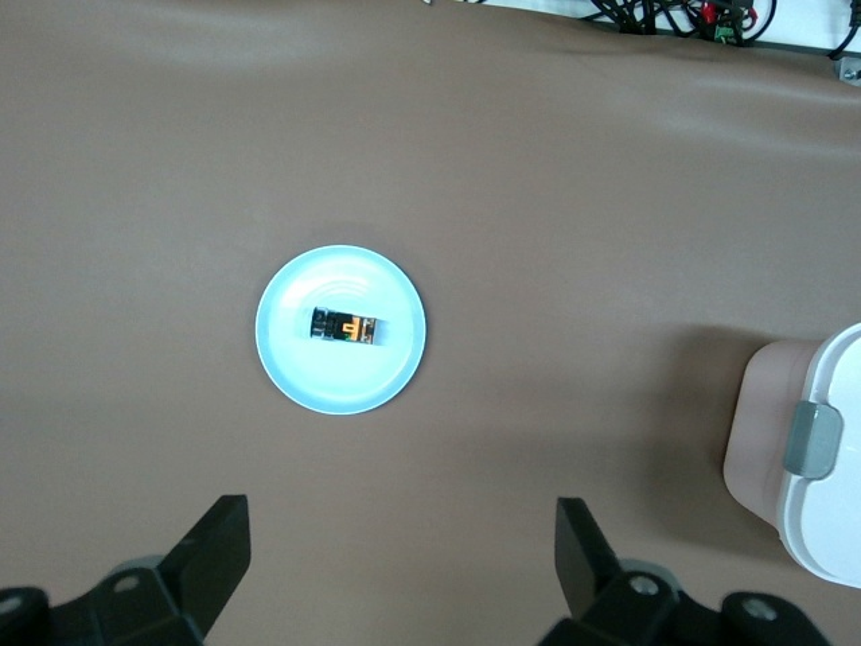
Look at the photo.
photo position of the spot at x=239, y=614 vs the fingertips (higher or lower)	lower
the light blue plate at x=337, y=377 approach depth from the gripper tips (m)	0.418
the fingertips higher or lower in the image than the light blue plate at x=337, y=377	lower
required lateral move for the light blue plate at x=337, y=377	left
